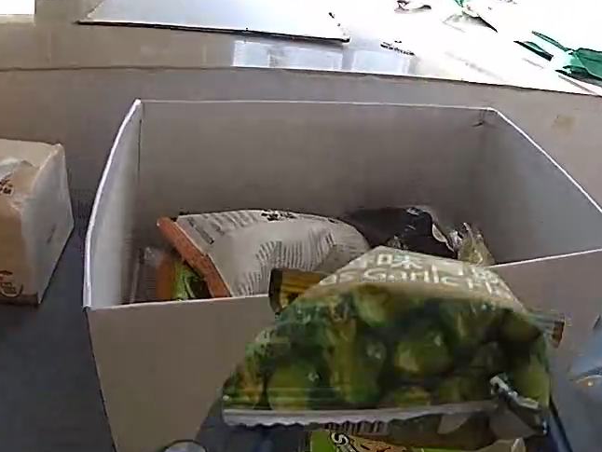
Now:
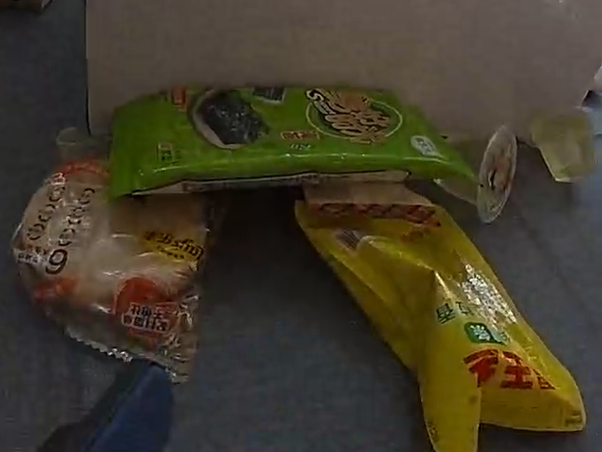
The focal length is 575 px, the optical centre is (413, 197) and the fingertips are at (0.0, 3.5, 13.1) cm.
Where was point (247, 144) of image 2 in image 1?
out of view
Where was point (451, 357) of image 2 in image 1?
out of view
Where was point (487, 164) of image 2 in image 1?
out of view
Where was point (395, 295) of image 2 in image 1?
out of view
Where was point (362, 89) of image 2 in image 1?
[381, 426]
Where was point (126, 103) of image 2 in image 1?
out of view
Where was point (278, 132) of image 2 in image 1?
out of view
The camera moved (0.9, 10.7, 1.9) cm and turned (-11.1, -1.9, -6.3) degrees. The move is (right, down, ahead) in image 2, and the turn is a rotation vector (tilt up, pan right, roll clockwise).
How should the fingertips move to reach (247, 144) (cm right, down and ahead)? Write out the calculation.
Match in image 1: out of view, so can't triangulate
Estimated depth ≈ 21.6 cm
Right of the camera ≈ -6.4 cm
Down from the camera ≈ -2.1 cm
Offset = (right, down, depth) - fingertips = (-6.4, -2.1, 21.6) - (0.0, 3.5, 13.1) = (-6.4, -5.6, 8.5) cm
Between the fingers? no
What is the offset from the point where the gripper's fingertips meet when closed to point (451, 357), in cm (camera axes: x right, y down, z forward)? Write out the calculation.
Match in image 1: out of view, so can't triangulate
Estimated depth ≈ 17.9 cm
Right of the camera = (x - centre x) · depth / focal length = (451 - 413) · 17.9 / 575 = 1.2 cm
Down from the camera = (y - centre y) · depth / focal length = (357 - 197) · 17.9 / 575 = 5.0 cm
Offset = (right, down, depth) - fingertips = (1.2, 5.0, 17.9) - (0.0, 3.5, 13.1) = (1.2, 1.5, 4.8) cm
Between the fingers? no
